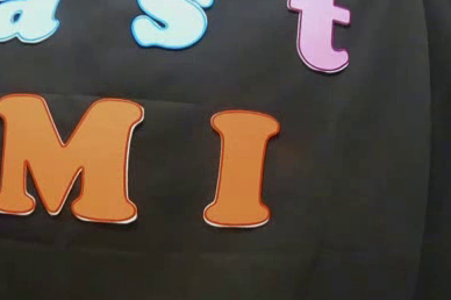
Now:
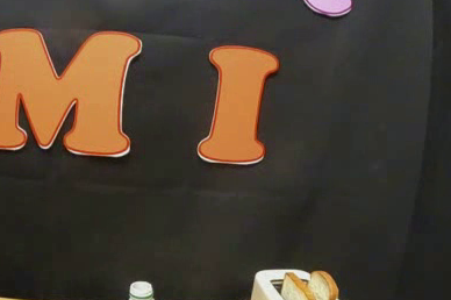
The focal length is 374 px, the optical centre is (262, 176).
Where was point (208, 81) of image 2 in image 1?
[211, 147]
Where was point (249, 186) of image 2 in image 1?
[255, 248]
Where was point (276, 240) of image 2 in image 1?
[283, 299]
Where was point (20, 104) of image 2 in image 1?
[27, 170]
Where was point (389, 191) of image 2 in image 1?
[394, 242]
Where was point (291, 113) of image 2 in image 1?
[293, 173]
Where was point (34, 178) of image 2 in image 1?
[43, 242]
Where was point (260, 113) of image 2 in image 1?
[264, 176]
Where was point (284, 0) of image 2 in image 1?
[281, 59]
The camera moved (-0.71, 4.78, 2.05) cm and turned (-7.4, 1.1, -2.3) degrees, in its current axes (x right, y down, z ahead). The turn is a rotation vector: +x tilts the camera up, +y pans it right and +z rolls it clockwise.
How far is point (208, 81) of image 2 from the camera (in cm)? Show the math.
In image 1: (211, 147)
Lens distortion: too large to triangulate
Depth: about 79.9 cm
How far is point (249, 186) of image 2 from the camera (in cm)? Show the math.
In image 1: (255, 248)
Lens distortion: too large to triangulate
Depth: about 87.2 cm
